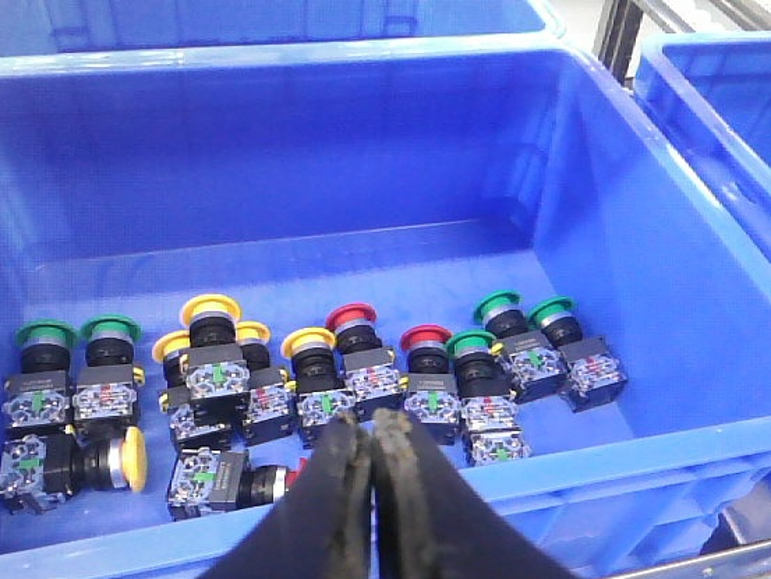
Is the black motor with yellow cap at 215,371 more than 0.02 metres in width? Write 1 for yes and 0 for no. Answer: 1
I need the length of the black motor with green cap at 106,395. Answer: 0.081 metres
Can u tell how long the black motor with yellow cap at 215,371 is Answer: 0.084 metres
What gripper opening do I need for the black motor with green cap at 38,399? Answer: 0.035 metres
